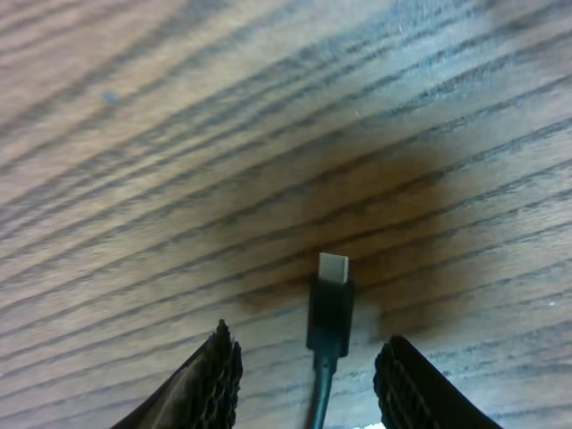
[request] whether the surface at (126, 339) is farther from the viewer than the surface at (455, 296)
[reply] yes
[request] From the camera, how far is the surface at (149, 253)?
[reply] roughly 118 millimetres
[request] I need to know: is the surface at (163, 263) over 59 millimetres from the camera?
[reply] yes
